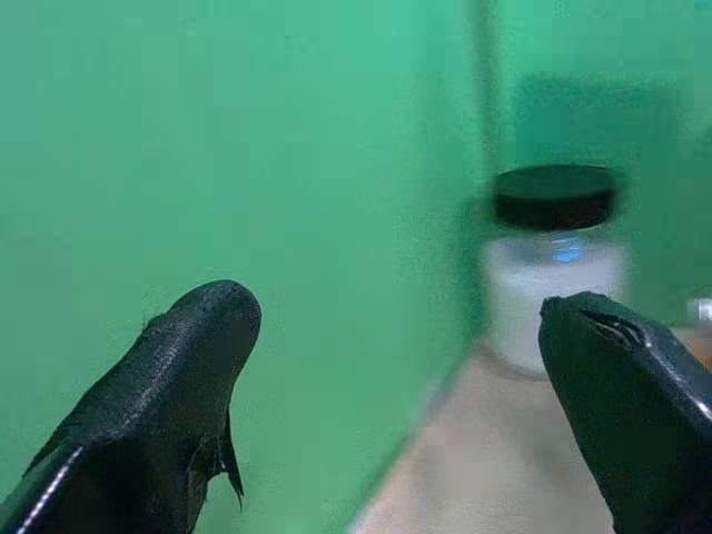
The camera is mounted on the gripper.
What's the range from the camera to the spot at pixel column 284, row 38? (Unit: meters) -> approx. 0.253 meters
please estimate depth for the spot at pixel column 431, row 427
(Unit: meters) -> approx. 0.381 meters
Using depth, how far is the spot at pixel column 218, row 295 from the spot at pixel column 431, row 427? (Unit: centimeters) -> approx. 33.5 centimeters
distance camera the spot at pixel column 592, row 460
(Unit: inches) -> approx. 3.2 inches
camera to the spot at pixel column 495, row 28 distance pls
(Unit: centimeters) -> approx. 40.3 centimeters
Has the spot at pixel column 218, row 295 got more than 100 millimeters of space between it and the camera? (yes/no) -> no
